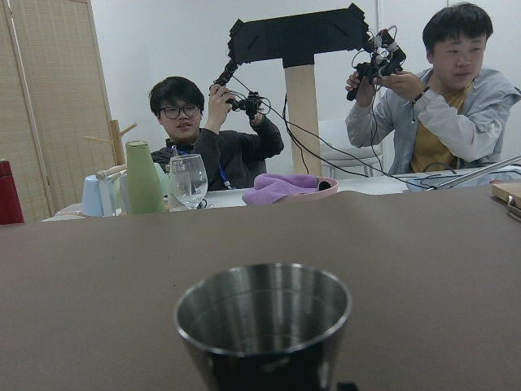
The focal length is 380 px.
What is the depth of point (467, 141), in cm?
118.7
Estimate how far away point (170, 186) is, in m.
0.793
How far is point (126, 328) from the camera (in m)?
0.319
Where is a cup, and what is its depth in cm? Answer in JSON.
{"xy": [259, 326], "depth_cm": 12.8}
